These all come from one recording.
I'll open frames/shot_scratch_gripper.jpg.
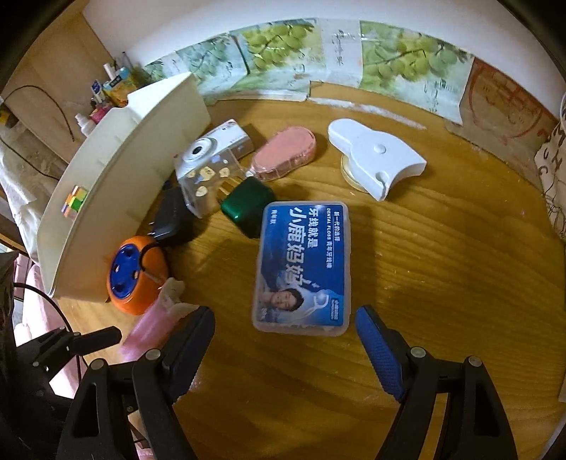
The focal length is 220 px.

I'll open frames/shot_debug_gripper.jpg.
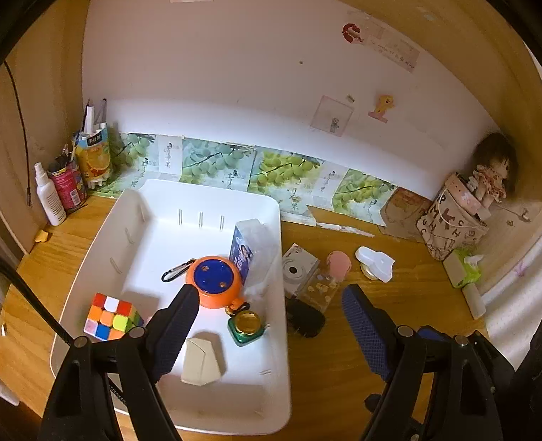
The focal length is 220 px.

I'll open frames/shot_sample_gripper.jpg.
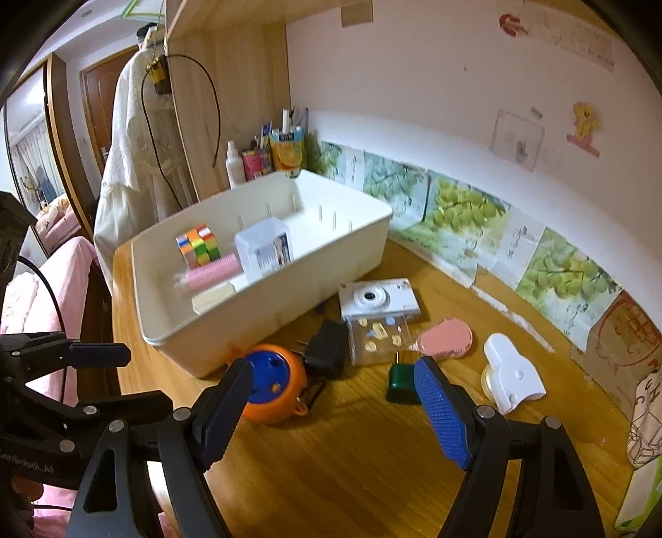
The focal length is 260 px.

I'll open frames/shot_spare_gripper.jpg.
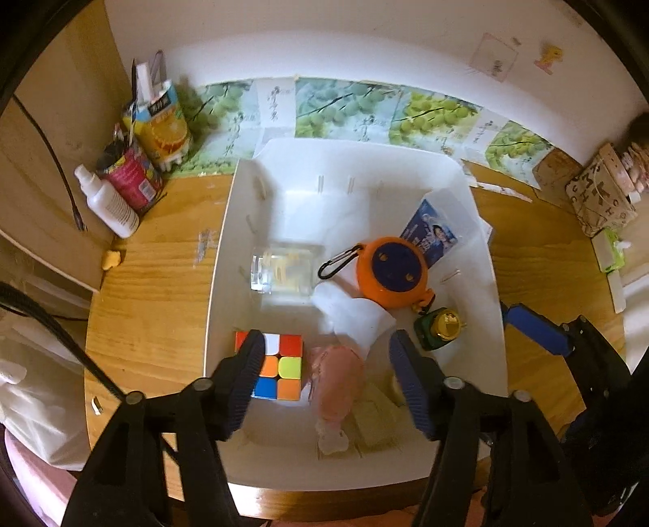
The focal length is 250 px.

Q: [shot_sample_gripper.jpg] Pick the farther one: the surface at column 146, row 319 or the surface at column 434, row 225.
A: The surface at column 434, row 225
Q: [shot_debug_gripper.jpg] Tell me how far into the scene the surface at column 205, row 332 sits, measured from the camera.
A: Approx. 0.249m
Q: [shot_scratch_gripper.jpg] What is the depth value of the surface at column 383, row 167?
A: Approx. 0.142m
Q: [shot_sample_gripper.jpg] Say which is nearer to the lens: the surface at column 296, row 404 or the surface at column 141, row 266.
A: The surface at column 296, row 404
